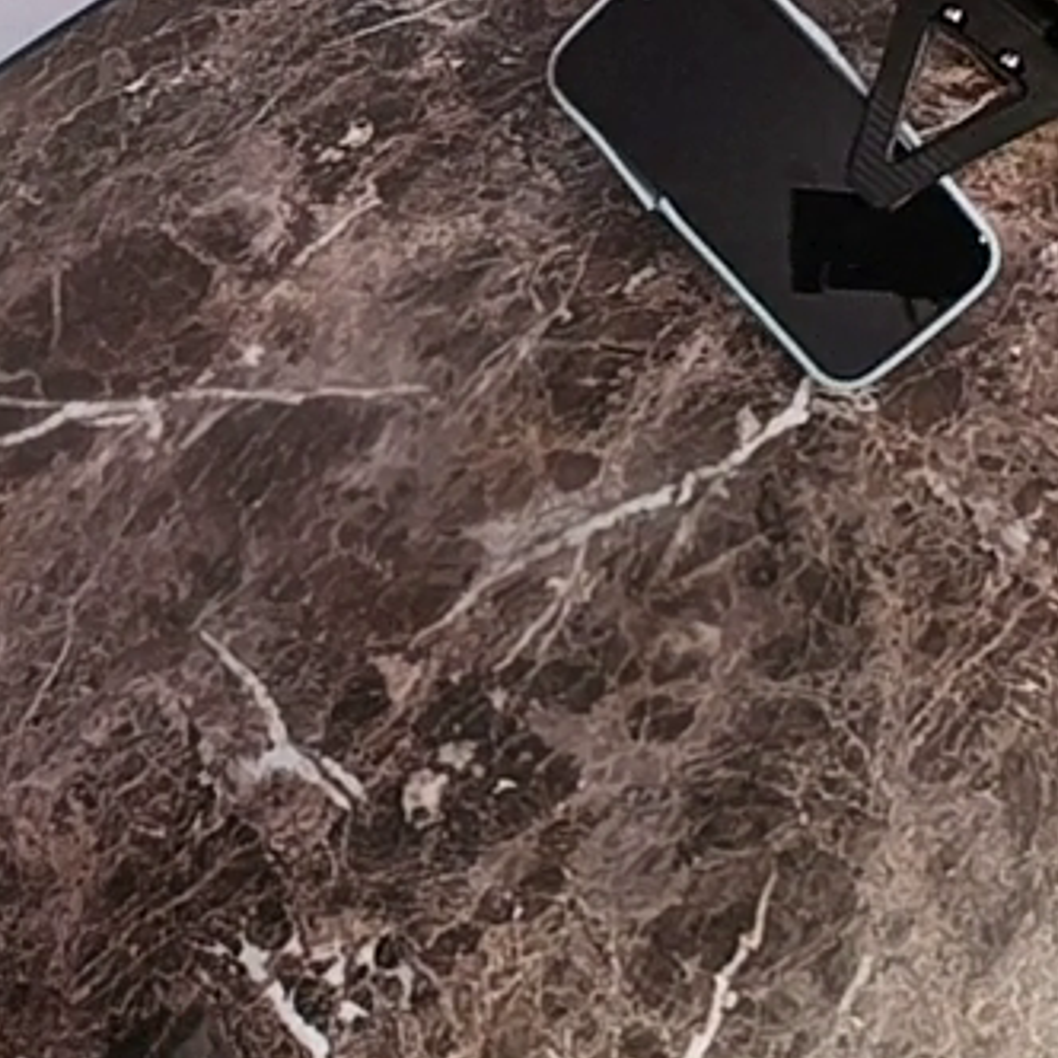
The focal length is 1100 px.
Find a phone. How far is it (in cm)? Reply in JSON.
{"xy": [705, 87], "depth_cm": 33.6}
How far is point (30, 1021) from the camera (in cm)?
24.4
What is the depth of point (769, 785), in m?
0.301
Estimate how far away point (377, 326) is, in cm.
36.2
